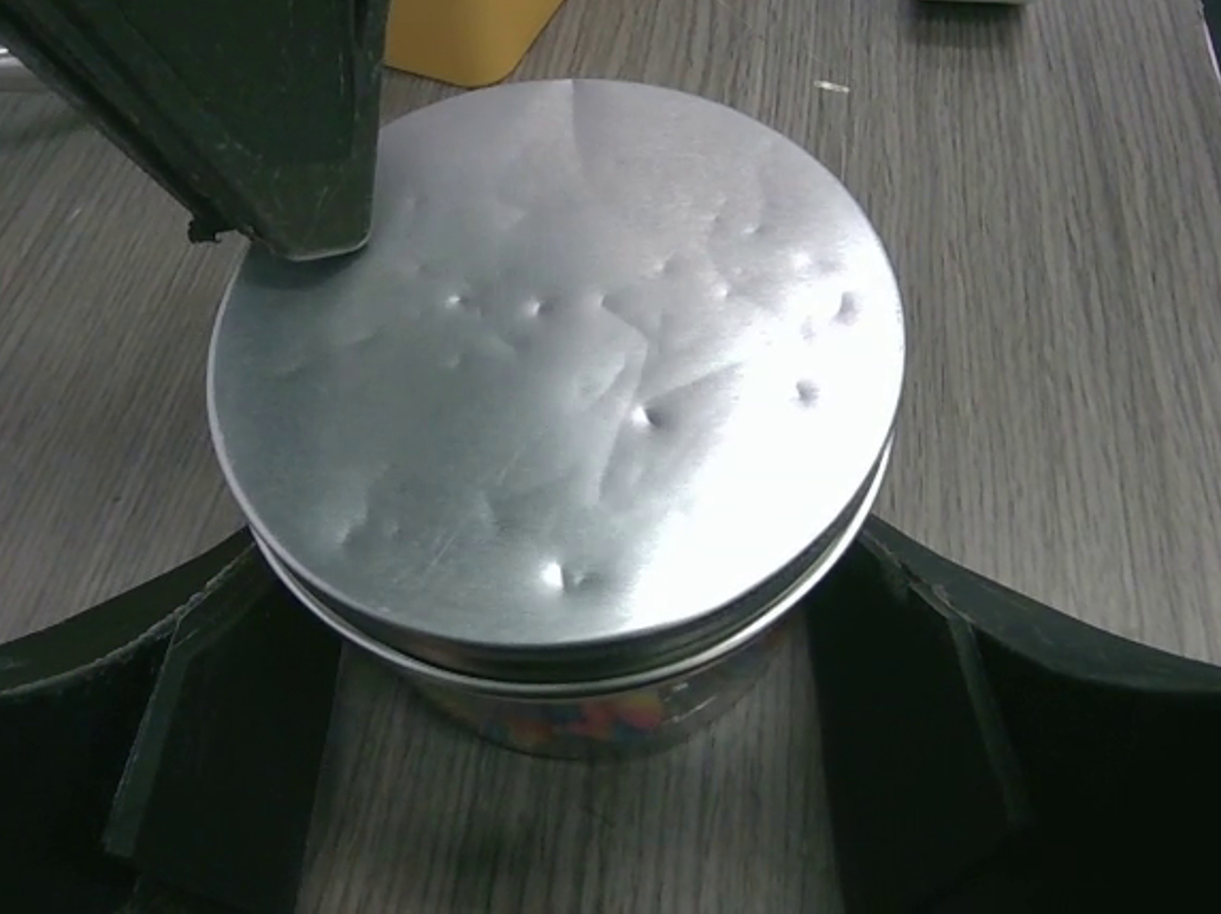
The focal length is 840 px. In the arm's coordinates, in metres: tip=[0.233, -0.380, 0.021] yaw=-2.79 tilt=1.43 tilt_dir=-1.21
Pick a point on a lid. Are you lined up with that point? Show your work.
Lid: at (578, 412)
Going straight down, the gripper lands at: (582, 509)
Error right in the picture ≈ 0.006 m
Error up in the picture ≈ -0.016 m (measured parallel to the ground, though from here the point appears above the landing spot)
Picture right, in the arm's axes = (cos(yaw), sin(yaw)) = (cos(-2.79), sin(-2.79)) = (-0.939, -0.344)
Picture up, in the arm's axes = (-sin(yaw), cos(yaw)) = (0.344, -0.939)
Move = error right × picture right + error up × picture up = 0.006 × (-0.939, -0.344) + (-0.016) × (0.344, -0.939) = (-0.011, 0.013) m
Target = tip + move = (0.233, -0.380) + (-0.011, 0.013) = (0.222, -0.367) m
Length of the move = √((-0.011)² + 0.013²) = 0.017 m
Lined up (within 0.02 m)? 0.017 < 0.02, so yes
